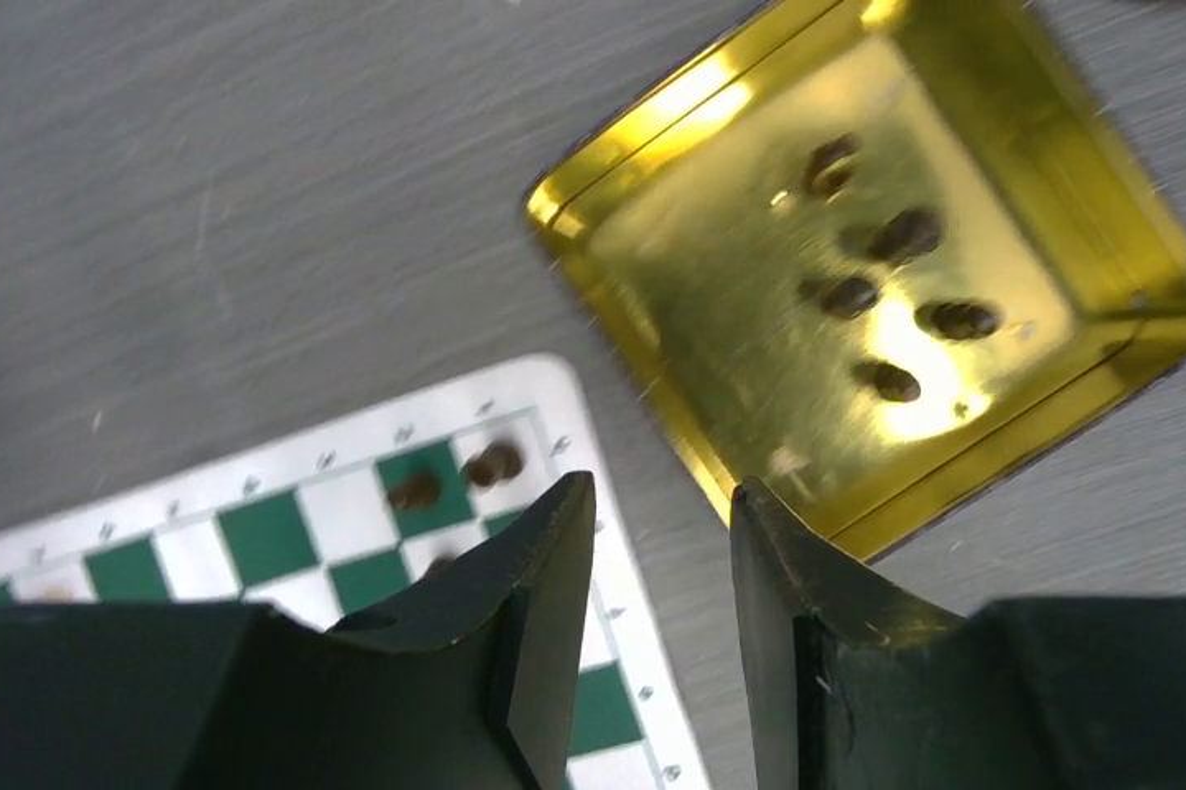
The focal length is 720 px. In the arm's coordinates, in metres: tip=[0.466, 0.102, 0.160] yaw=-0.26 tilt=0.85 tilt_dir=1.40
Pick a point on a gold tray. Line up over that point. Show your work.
Gold tray: at (877, 147)
Spot straight below the gripper: (697, 440)
Error right in the picture ≈ 0.069 m
Error up in the picture ≈ 0.115 m
Picture right, in the arm's axes = (cos(yaw), sin(yaw)) = (cos(-0.26), sin(-0.26)) = (0.966, -0.257)
Picture up, in the arm's axes = (-sin(yaw), cos(yaw)) = (0.257, 0.966)
Move = error right * picture right + error up * picture up = 0.069 * (0.966, -0.257) + 0.115 * (0.257, 0.966) = (0.096, 0.093) m
Goal = tip + move = (0.466, 0.102) + (0.096, 0.093) = (0.562, 0.195) m
Distance to move = sqrt(0.096^2 + 0.093^2) = 0.134 m
Lined up before moving (within 0.02 m)? 0.134 >= 0.02, so no
